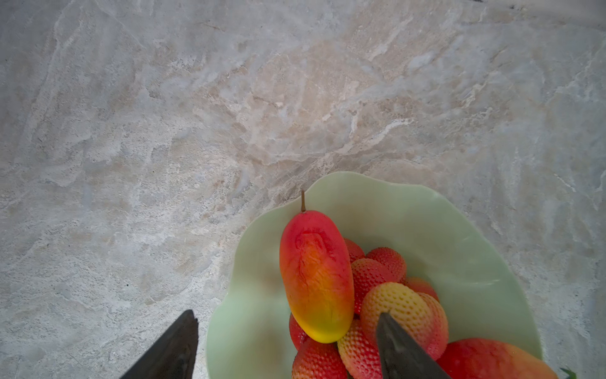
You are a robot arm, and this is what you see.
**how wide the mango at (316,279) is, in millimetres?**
43 mm wide.

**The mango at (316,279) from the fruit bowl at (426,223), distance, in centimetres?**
10.8 cm or so.

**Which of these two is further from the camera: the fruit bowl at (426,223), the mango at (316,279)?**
The fruit bowl is the more distant one.

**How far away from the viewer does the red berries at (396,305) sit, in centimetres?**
Looks like 11.8 cm.

